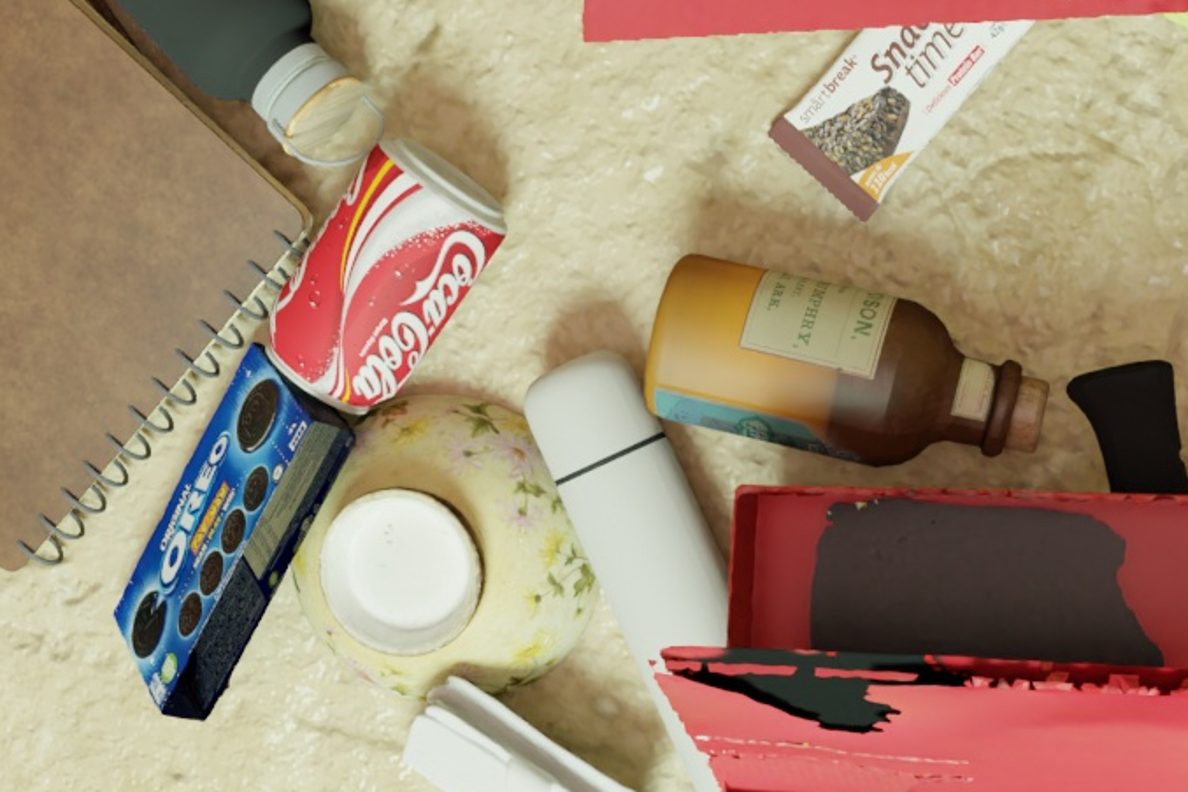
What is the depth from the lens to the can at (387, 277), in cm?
67.7
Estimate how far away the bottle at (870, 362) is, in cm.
64.7
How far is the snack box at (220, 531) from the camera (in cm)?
70.7
